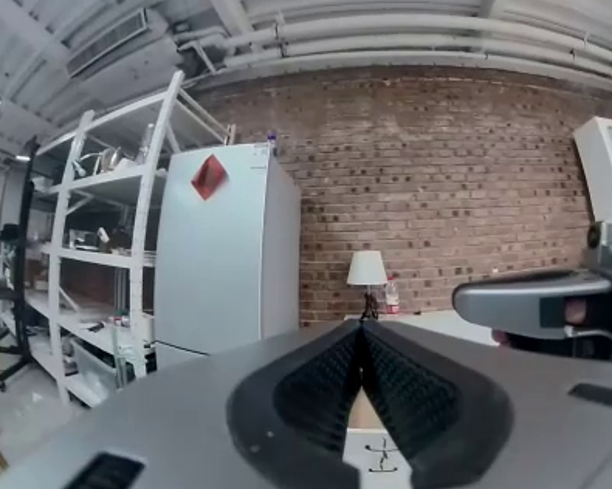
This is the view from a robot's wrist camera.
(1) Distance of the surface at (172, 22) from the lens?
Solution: around 1.33m
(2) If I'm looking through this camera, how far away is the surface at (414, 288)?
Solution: around 1.26m
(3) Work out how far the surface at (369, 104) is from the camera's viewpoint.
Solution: around 1.40m
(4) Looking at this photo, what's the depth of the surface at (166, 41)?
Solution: around 1.27m
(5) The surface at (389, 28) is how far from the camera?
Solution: around 1.13m
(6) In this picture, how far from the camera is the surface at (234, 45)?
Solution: around 1.27m
